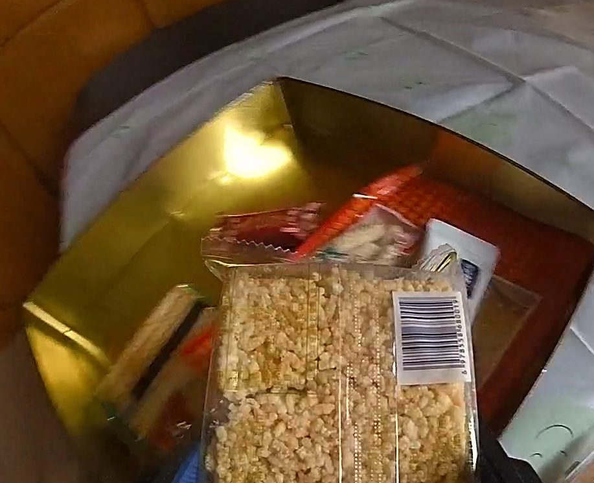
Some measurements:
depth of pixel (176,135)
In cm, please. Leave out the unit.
37.8
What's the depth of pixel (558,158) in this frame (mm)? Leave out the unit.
243
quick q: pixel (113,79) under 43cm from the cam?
No
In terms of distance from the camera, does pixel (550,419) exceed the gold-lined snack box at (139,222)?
No
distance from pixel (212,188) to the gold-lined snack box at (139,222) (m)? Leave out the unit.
0.063
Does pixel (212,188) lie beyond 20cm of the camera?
Yes
